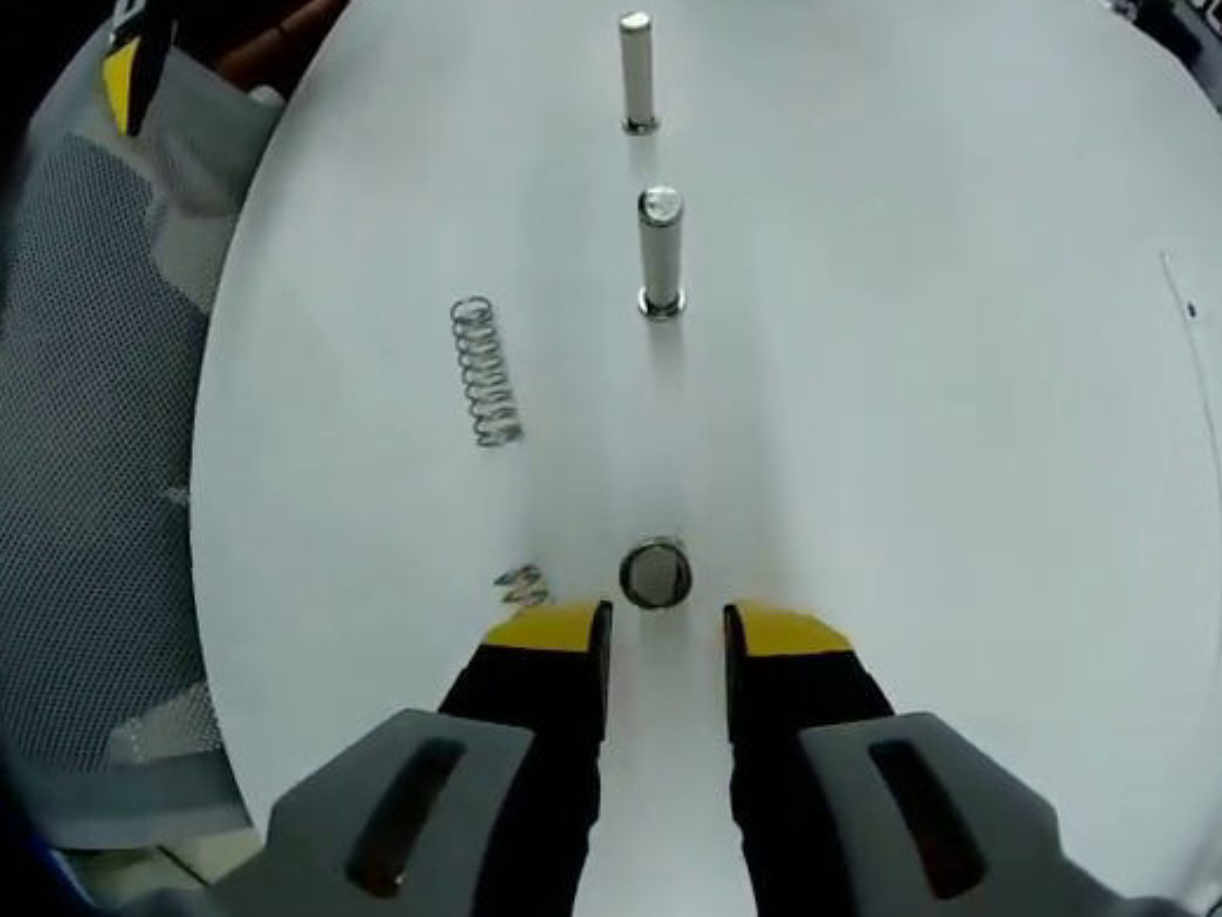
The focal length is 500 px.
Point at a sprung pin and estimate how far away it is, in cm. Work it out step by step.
Position in the image: (655, 573)
Edges: (621, 590), (689, 563)
Size in the image = sqrt((689 - 621)^2 + (590 - 563)^2) = 73 px
Physical size ≈ 2.3 cm
Distance from the camera = focal length * physical size / size in the image = 500 * 2.3 / 73 = 15.8 cm
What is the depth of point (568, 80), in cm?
21.0
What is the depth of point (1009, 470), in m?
0.155
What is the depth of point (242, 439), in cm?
16.2
